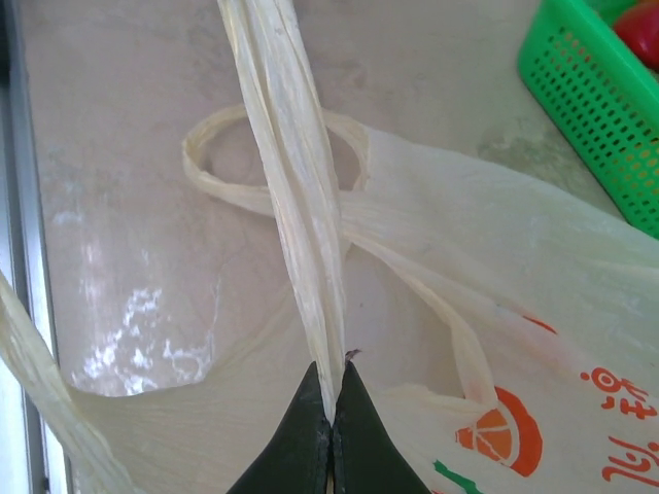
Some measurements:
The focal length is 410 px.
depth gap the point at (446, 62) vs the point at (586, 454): 11.1cm
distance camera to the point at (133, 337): 25.2cm
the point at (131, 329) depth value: 25.4cm
